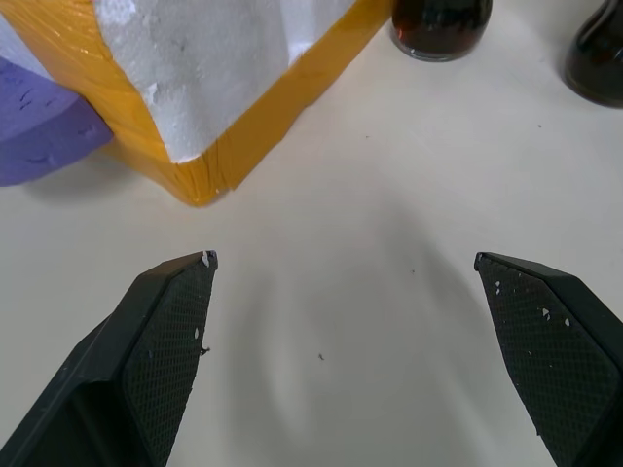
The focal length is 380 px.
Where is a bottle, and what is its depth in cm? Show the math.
Location: (433, 29)
Edges: (393, 30), (484, 30)
Apparent span = 484 - 393 = 91 px
True span ≈ 5.0 cm
Distance = focal length * true span / apparent span = 380 * 5.0 / 91 = 20.9 cm
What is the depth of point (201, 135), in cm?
15.6
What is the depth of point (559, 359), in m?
0.070
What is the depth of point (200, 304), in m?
0.091
